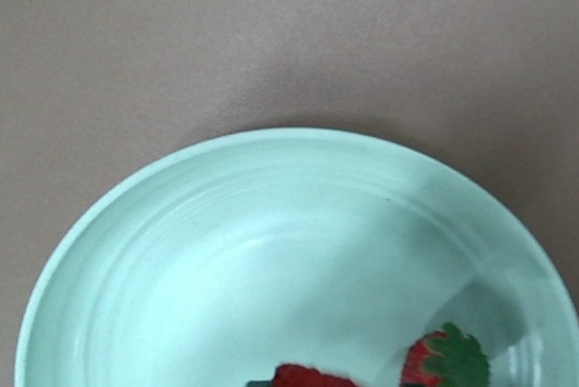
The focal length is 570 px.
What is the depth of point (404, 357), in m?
0.214
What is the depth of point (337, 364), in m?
0.215
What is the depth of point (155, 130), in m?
0.202
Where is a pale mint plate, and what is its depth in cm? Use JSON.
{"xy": [257, 251], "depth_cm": 20.6}
